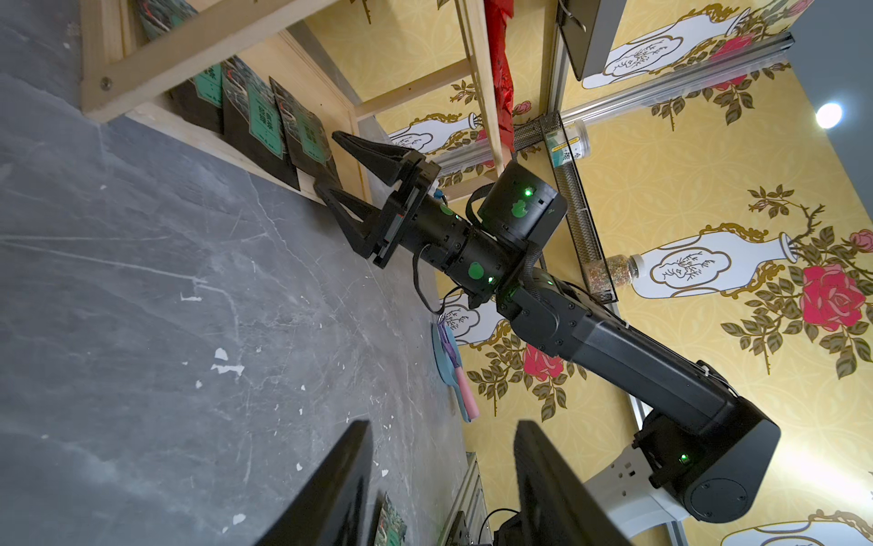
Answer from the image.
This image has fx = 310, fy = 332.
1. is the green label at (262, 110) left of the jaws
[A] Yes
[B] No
A
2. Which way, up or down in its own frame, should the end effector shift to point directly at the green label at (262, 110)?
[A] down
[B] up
B
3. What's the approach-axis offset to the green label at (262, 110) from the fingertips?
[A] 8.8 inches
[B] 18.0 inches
A
